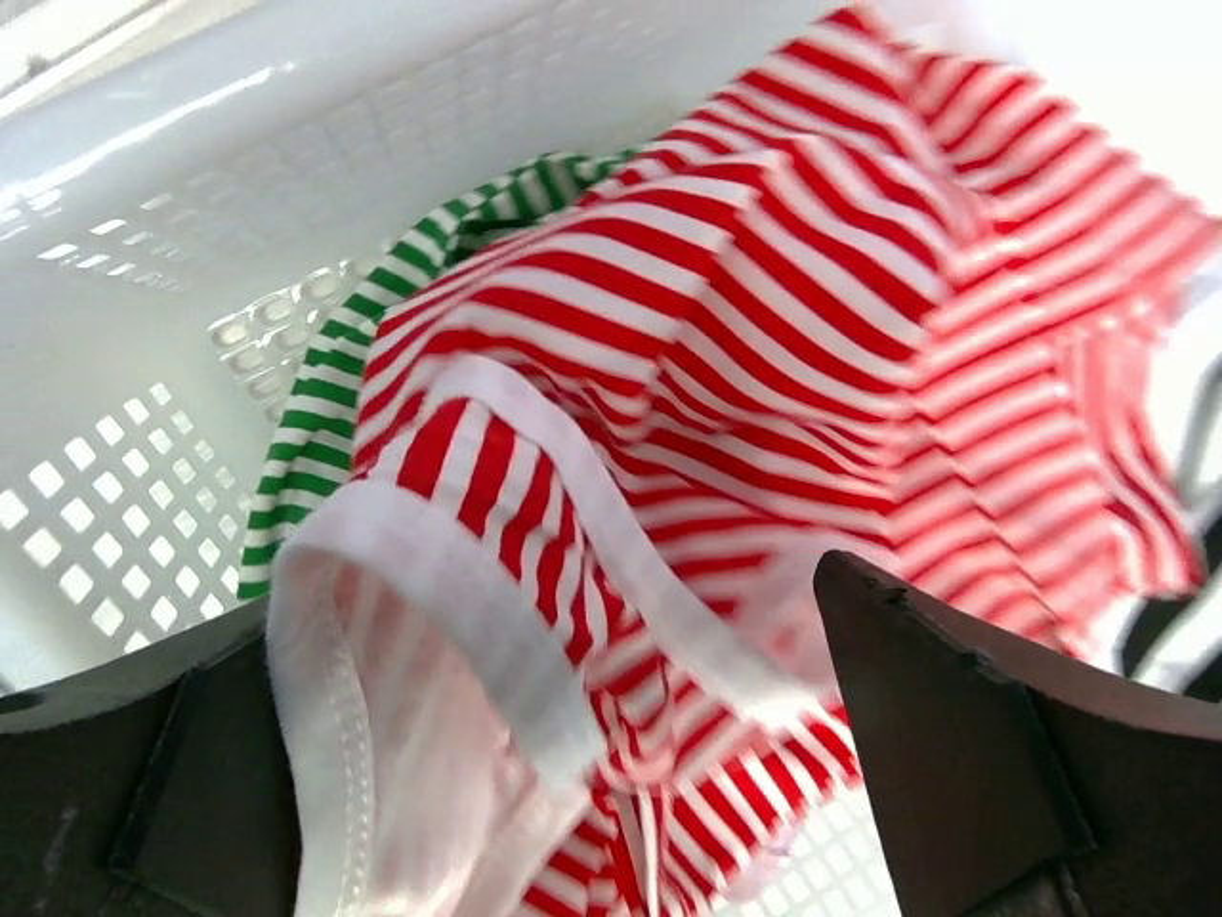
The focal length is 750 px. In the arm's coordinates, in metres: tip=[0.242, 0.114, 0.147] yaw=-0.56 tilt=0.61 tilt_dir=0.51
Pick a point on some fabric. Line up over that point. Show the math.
Fabric: pixel (860, 314)
Spot straight below the gripper: (604, 562)
Gap right in the image ≈ 0.054 m
Gap up in the image ≈ 0.048 m
Image right, in the arm's axes = (cos(yaw), sin(yaw)) = (cos(-0.56), sin(-0.56)) = (0.847, -0.531)
Image up, in the arm's axes = (-sin(yaw), cos(yaw)) = (0.531, 0.847)
Move = gap right × image right + gap up × image up = 0.054 × (0.847, -0.531) + 0.048 × (0.531, 0.847) = (0.071, 0.012) m
Target = tip + move = (0.242, 0.114) + (0.071, 0.012) = (0.313, 0.126) m
Distance to move = √(0.071² + 0.012²) = 0.072 m
Lined up before the move (within 0.02 m)? 0.072 ≥ 0.02, so no
